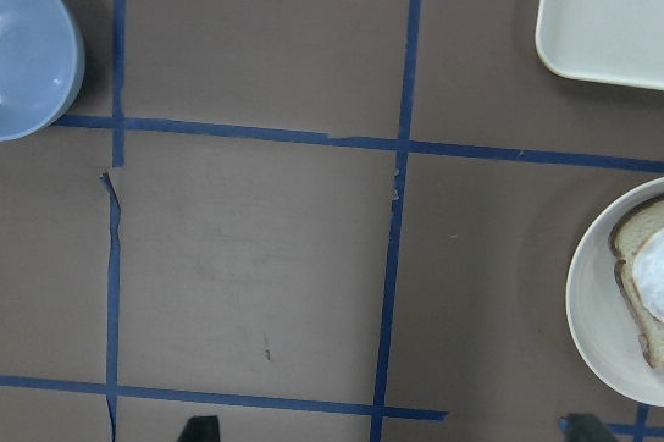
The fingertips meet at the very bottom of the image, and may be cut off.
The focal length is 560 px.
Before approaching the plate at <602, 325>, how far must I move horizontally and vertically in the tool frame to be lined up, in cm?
20.9 cm to the right; 6.1 cm down.
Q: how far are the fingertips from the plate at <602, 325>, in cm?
38.5 cm.
